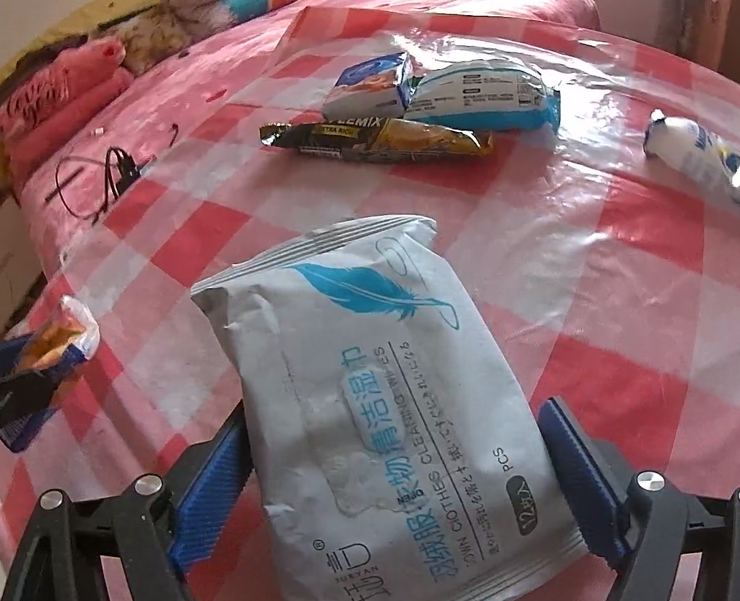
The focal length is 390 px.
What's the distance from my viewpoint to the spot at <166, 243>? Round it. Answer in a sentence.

Along the camera's viewing axis, the spot at <166, 243> is 22 centimeters out.

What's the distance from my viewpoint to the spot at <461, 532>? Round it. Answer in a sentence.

Along the camera's viewing axis, the spot at <461, 532> is 8 centimeters out.

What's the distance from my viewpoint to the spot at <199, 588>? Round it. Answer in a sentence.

Along the camera's viewing axis, the spot at <199, 588> is 10 centimeters out.

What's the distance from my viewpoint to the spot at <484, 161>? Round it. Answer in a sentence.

Along the camera's viewing axis, the spot at <484, 161> is 19 centimeters out.

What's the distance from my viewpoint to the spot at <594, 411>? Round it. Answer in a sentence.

Along the camera's viewing axis, the spot at <594, 411> is 11 centimeters out.

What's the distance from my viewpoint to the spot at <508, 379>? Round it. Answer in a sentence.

Along the camera's viewing axis, the spot at <508, 379> is 10 centimeters out.

